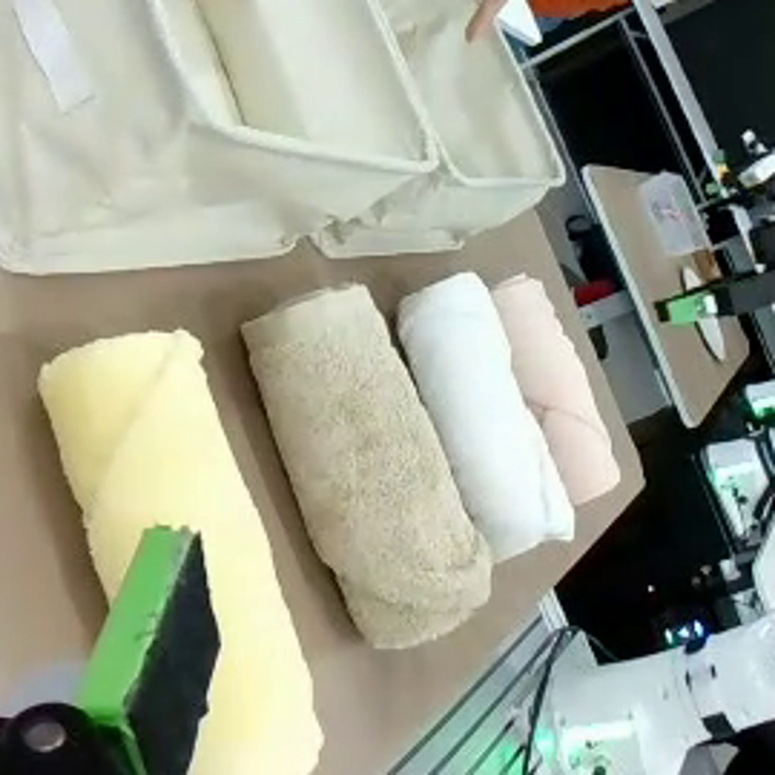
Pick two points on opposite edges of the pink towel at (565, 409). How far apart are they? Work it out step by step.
True span ≈ 22.2 cm
Endpoints: (508, 280), (602, 492)
Apparent span = √((602 - 508)² + (492 - 280)²) = 232 px
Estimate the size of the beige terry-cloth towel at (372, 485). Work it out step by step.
True span ≈ 20.5 cm
Endpoints: (291, 301), (439, 635)
Apparent span = √((439 - 291)² + (635 - 301)²) = 365 px
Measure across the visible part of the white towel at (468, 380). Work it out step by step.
True span ≈ 20.9 cm
Endpoints: (433, 286), (532, 547)
Apparent span = √((532 - 433)² + (547 - 286)²) = 279 px
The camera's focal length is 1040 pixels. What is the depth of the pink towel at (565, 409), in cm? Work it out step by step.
Depth = focal length × true span / apparent span = 1040 × 22.2 / 232 = 99.5 cm
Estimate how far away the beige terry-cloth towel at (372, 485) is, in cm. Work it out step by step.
Depth = focal length × true span / apparent span = 1040 × 20.5 / 365 = 58.4 cm
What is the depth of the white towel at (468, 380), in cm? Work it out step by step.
Depth = focal length × true span / apparent span = 1040 × 20.9 / 279 = 77.9 cm
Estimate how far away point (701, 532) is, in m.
2.09
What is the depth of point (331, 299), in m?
0.59
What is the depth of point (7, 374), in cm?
43.7
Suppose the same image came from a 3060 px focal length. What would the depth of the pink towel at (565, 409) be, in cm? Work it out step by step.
Depth = focal length × true span / apparent span = 3060 × 22.2 / 232 = 292.8 cm
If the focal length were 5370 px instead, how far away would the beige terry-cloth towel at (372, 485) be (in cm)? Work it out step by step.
Depth = focal length × true span / apparent span = 5370 × 20.5 / 365 = 301.6 cm
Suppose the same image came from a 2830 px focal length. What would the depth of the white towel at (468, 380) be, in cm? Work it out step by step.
Depth = focal length × true span / apparent span = 2830 × 20.9 / 279 = 212.0 cm
